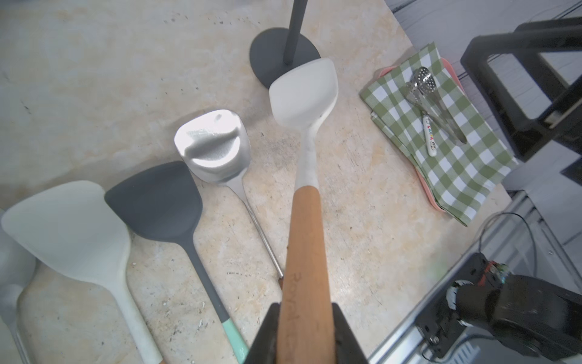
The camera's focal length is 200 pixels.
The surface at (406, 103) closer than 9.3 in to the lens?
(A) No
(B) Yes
(A)
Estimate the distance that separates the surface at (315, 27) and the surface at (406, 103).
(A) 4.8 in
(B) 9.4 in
(B)
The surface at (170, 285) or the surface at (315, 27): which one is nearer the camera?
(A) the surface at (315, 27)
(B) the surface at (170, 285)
(B)
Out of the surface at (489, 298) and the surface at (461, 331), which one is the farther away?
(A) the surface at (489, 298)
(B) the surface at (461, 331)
(B)
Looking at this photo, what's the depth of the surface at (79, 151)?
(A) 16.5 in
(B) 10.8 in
(B)
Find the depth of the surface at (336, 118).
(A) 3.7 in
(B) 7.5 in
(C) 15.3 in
(C)
